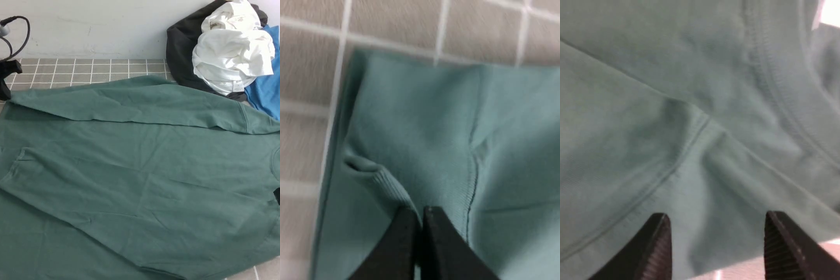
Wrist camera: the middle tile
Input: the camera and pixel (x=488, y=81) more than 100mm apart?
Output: yep
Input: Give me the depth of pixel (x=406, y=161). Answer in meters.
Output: 0.169m
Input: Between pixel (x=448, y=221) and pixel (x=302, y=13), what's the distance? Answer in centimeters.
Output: 11.9cm
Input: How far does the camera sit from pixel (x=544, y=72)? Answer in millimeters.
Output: 199mm
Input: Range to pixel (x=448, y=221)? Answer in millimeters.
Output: 102mm
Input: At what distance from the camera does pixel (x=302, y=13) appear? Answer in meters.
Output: 0.162m
